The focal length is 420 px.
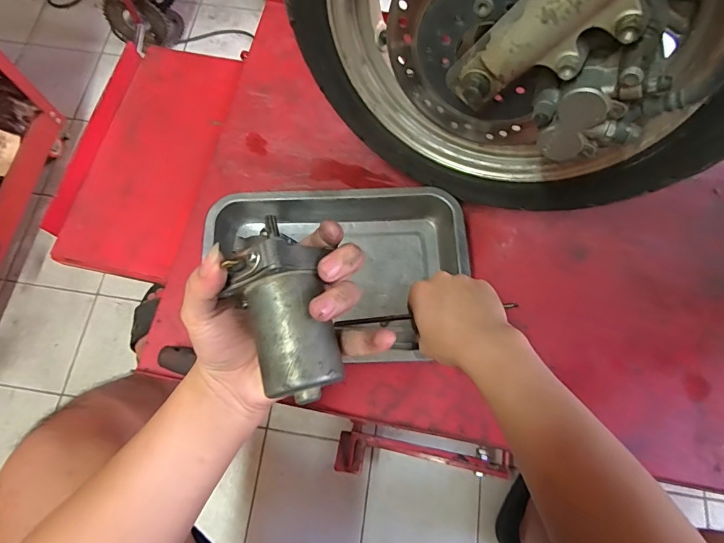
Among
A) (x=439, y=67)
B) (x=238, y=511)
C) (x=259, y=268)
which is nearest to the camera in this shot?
(x=259, y=268)

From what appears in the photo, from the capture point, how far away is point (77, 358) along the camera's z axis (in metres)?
0.81

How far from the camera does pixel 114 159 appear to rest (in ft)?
1.92

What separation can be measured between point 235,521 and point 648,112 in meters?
0.81

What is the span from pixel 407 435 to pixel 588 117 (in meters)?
0.64

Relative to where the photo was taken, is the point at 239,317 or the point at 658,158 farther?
the point at 658,158

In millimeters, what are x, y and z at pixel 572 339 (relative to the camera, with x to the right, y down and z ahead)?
(256, 82, 520)

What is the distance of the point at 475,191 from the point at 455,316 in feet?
0.63

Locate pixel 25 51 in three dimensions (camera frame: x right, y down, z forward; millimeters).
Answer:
(-836, -547, 1021)

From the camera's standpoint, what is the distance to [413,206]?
528 millimetres

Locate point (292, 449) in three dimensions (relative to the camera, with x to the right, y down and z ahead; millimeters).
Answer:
(-130, 330, 778)

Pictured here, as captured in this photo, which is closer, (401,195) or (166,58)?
(401,195)

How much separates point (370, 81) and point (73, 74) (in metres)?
1.00

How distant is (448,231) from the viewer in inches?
20.23

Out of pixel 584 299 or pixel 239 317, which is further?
pixel 584 299

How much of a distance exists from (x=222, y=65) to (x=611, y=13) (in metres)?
0.55

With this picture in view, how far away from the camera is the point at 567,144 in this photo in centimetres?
33.1

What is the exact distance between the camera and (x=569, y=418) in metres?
0.31

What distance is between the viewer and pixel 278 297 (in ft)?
0.80

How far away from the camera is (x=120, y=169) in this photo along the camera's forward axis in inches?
22.80

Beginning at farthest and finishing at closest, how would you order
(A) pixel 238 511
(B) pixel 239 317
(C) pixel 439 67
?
(A) pixel 238 511 → (C) pixel 439 67 → (B) pixel 239 317

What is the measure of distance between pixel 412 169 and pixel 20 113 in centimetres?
81.6

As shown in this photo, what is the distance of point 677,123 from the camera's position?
1.168ft
